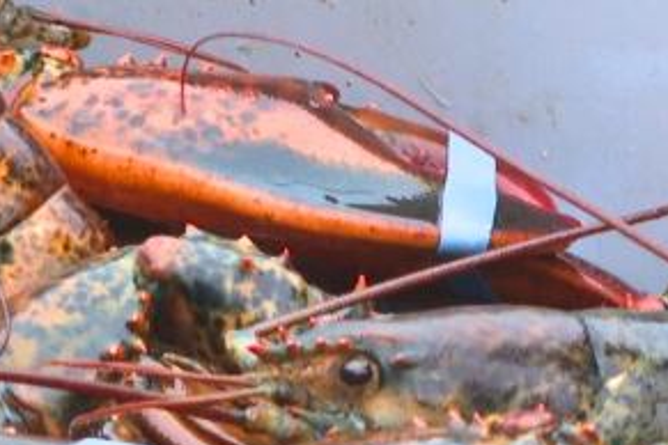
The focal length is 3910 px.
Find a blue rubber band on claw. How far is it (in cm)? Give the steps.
Pixel: (467, 200)
Edges: (464, 255), (469, 141)
Size in pixels = √((469 - 464)² + (255 - 141)²) = 114 px
True size ≈ 3.2 cm
Distance = focal length × true size / size in pixels = 3910 × 3.2 / 114 = 109.8 cm
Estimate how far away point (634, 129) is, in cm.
116.5
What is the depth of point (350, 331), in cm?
101.6
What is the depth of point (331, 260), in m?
1.097
